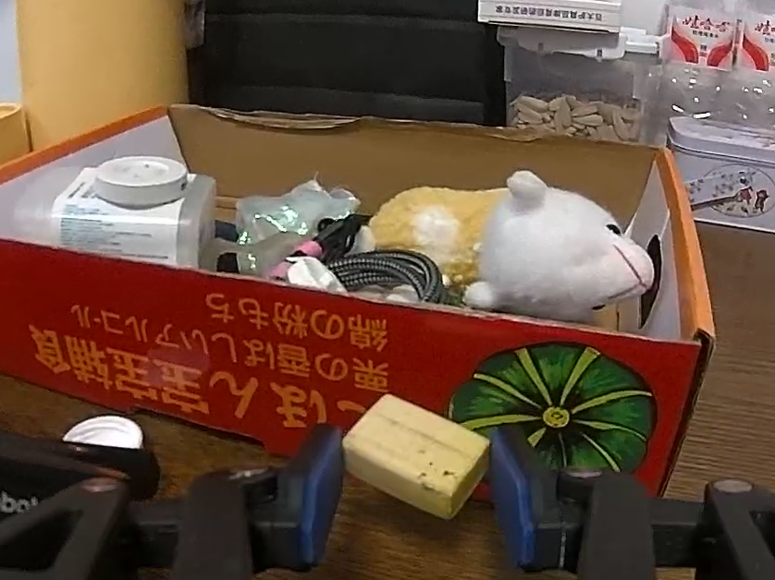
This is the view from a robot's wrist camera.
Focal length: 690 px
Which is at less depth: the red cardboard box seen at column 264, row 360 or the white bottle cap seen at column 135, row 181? Going with the red cardboard box.
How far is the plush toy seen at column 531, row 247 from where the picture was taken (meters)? 0.229 meters.
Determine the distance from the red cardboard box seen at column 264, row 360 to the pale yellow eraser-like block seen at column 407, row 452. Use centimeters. roughly 8.0 centimeters
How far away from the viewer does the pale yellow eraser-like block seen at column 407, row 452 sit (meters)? About 0.146 meters from the camera.
